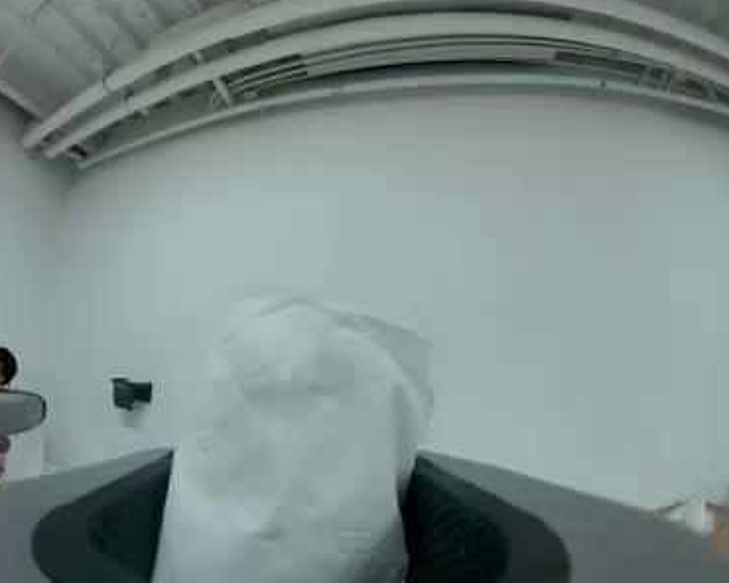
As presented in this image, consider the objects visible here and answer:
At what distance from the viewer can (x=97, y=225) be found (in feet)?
4.366

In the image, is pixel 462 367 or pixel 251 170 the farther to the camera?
pixel 251 170

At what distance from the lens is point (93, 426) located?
1.029 m

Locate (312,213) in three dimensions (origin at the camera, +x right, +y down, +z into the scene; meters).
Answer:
(-0.203, -0.315, 1.163)

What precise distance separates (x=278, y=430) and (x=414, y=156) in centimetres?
126.7

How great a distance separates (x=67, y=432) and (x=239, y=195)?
162.9cm

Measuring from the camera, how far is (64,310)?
3.991 ft

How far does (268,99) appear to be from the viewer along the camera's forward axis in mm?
1242

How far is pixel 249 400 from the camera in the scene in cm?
8.0

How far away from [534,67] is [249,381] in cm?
179.6

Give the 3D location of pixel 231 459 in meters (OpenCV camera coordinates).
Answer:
(-0.037, 0.050, 0.073)

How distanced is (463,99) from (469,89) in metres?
0.076

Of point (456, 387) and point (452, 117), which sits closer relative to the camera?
point (456, 387)

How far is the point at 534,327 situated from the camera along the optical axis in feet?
3.211

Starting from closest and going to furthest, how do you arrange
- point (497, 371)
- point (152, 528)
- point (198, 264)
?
point (152, 528), point (497, 371), point (198, 264)

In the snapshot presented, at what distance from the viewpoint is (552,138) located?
3.729ft

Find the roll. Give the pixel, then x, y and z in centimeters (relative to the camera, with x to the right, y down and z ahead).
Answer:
(286,526), at (-1.8, 6.5, 6.7)

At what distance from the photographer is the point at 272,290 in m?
1.103
